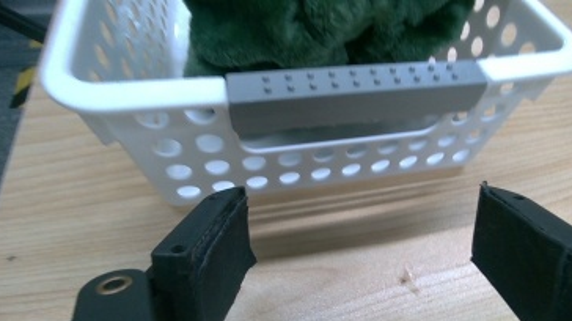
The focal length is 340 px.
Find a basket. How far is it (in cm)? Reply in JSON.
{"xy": [311, 112], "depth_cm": 10.1}
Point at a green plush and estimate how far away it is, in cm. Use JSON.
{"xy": [252, 35], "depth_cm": 13.2}
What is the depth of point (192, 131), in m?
0.108
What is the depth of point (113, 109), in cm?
8.8
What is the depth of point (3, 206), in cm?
14.9
